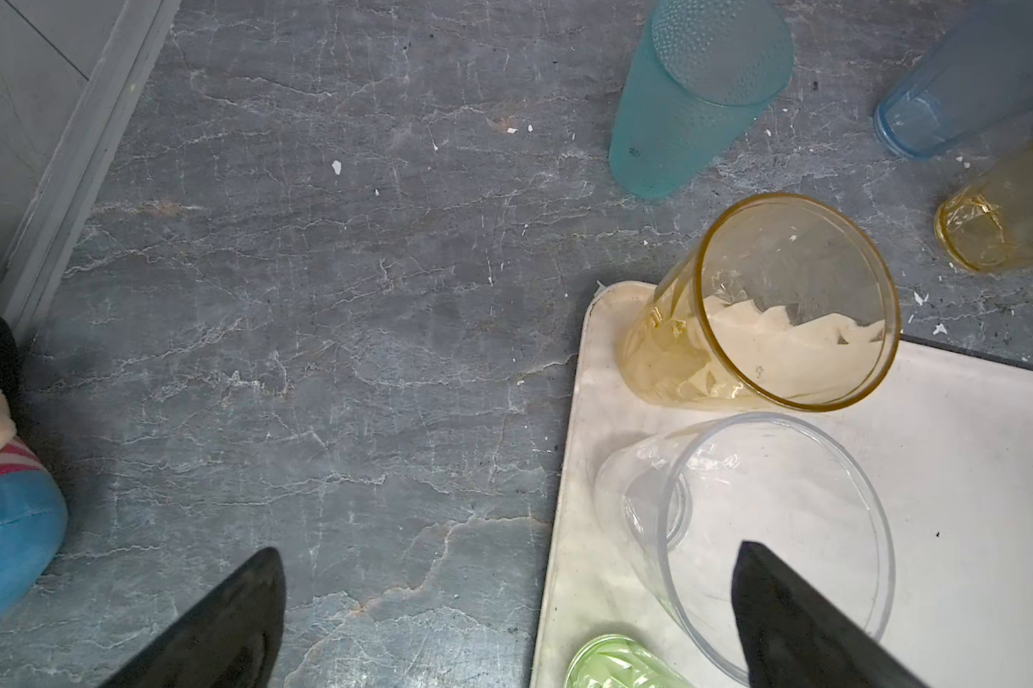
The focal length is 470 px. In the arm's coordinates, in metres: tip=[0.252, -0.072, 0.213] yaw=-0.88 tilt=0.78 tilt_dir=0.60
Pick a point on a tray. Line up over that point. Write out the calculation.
Tray: at (989, 450)
Spot straight below the gripper: (479, 508)
Error right in the image ≈ 0.347 m
Error up in the image ≈ 0.032 m
Image right, in the arm's axes = (cos(yaw), sin(yaw)) = (cos(-0.88), sin(-0.88)) = (0.637, -0.771)
Image up, in the arm's axes = (-sin(yaw), cos(yaw)) = (0.771, 0.637)
Move = error right × image right + error up × image up = 0.347 × (0.637, -0.771) + 0.032 × (0.771, 0.637) = (0.246, -0.247) m
New position = tip + move = (0.252, -0.072) + (0.246, -0.247) = (0.498, -0.319) m
Distance to move = √(0.246² + (-0.247)²) = 0.349 m
Lined up before moving (within 0.02 m)? 0.349 ≥ 0.02, so no
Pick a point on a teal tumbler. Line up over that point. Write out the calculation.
Teal tumbler: at (710, 69)
Spot straight below the gripper: (479, 508)
Error right in the image ≈ 0.111 m
Error up in the image ≈ 0.205 m
Image right, in the arm's axes = (cos(yaw), sin(yaw)) = (cos(-0.88), sin(-0.88)) = (0.637, -0.771)
Image up, in the arm's axes = (-sin(yaw), cos(yaw)) = (0.771, 0.637)
Move = error right × image right + error up × image up = 0.111 × (0.637, -0.771) + 0.205 × (0.771, 0.637) = (0.229, 0.045) m
New position = tip + move = (0.252, -0.072) + (0.229, 0.045) = (0.481, -0.027) m
Distance to move = √(0.229² + 0.045²) = 0.233 m
Lined up before moving (within 0.02 m)? 0.233 ≥ 0.02, so no
